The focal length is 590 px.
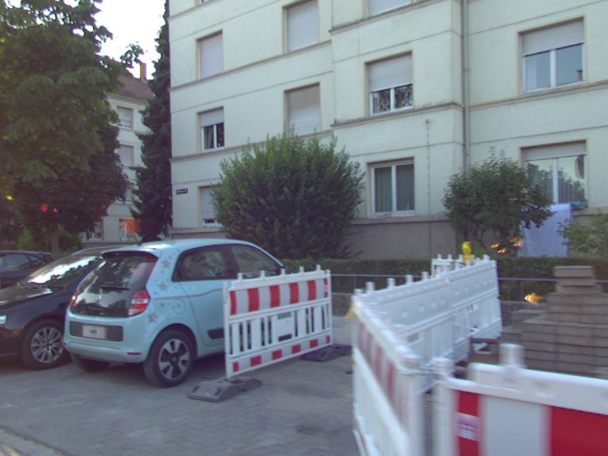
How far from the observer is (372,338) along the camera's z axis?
8.67 meters

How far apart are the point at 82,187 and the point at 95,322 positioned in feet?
57.4

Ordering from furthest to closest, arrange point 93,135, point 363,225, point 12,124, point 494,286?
point 363,225 → point 93,135 → point 12,124 → point 494,286

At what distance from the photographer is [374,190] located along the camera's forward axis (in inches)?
725

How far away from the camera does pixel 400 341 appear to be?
841cm

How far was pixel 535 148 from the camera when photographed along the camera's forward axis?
1608 cm

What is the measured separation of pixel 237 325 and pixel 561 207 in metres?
12.1

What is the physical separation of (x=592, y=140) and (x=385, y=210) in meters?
6.02

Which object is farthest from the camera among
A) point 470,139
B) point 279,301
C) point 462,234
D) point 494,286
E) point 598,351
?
point 470,139

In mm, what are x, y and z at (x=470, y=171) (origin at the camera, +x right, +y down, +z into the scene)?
(4687, -1525, 16936)

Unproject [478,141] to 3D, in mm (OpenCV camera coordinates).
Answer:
(4878, -2360, 16861)

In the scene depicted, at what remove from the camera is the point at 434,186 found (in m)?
16.9

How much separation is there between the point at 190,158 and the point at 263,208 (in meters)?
9.92

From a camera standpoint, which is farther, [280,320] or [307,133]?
[307,133]

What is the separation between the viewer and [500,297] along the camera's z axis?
779 centimetres

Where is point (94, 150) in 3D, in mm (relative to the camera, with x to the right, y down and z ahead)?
(-3337, -1201, 9243)

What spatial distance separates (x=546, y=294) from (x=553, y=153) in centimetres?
776

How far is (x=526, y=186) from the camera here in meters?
13.8

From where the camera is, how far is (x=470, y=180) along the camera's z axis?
14.6 metres

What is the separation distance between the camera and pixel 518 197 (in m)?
14.1

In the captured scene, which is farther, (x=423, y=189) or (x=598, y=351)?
(x=423, y=189)

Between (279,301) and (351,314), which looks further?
(279,301)

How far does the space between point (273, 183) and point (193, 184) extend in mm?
9971
